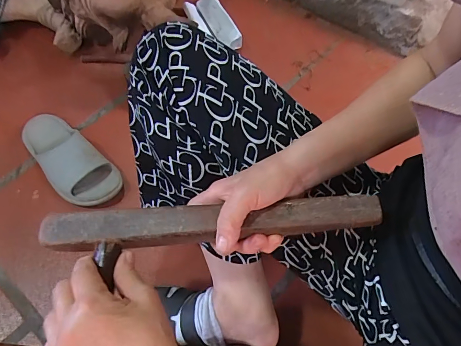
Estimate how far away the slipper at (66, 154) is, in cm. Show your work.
Edges: (27, 121), (111, 199)
Physical size parallel to the image plane ≈ 21.4 cm
Size in the image = √((111 − 27)² + (199 − 121)²) = 115 px
Focal length ≈ 350 px
Depth = focal length × physical size ÷ size in the image = 350 × 21.4 ÷ 115 = 65.1 cm
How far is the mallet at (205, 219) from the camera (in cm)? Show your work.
Edges: (38, 234), (382, 212)
Physical size parallel to the image plane ≈ 32.7 cm
Size in the image = √((382 − 38)² + (234 − 212)²) = 345 px
Depth = focal length × physical size ÷ size in the image = 350 × 32.7 ÷ 345 = 33.2 cm
